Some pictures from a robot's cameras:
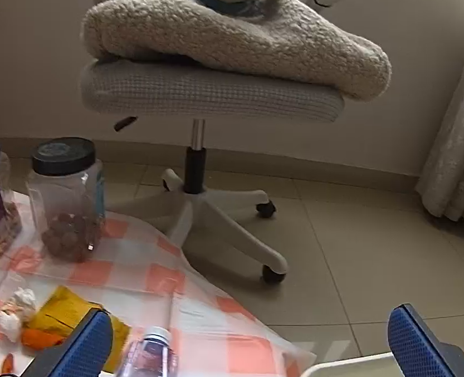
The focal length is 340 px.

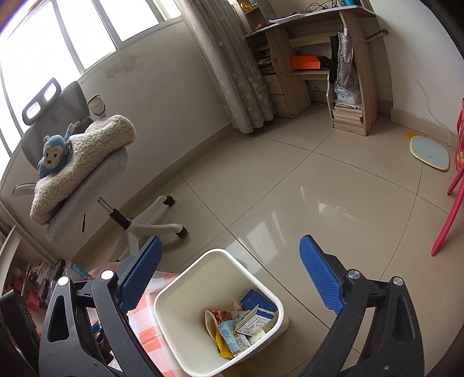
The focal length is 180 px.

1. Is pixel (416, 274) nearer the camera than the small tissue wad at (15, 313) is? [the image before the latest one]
No
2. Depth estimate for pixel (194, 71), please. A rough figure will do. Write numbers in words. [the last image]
One hundred nine centimetres
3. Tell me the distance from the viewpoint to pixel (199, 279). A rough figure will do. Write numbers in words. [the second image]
Thirty-seven centimetres
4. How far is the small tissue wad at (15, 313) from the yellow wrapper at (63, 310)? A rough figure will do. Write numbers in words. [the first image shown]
Six centimetres
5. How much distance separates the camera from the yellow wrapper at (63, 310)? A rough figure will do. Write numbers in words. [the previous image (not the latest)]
Thirty-six centimetres
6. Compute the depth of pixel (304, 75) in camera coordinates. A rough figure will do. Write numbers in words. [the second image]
One hundred five centimetres
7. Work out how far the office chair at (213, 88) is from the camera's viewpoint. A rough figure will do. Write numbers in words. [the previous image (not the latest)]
Fifty centimetres
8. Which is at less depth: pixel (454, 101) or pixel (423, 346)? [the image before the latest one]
Pixel (423, 346)
